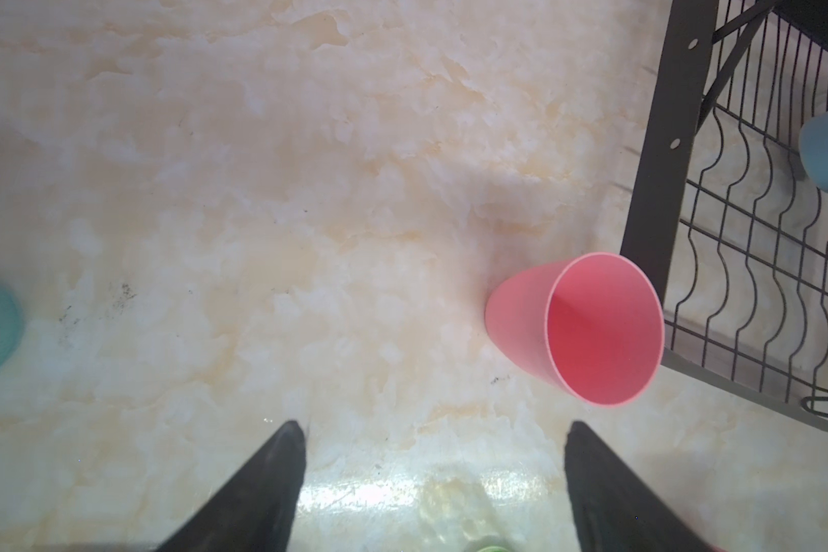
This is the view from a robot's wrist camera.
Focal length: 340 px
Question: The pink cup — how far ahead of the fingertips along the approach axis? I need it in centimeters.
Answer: 14.2 centimetres

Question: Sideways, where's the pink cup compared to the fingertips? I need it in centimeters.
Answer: right: 10.6 centimetres

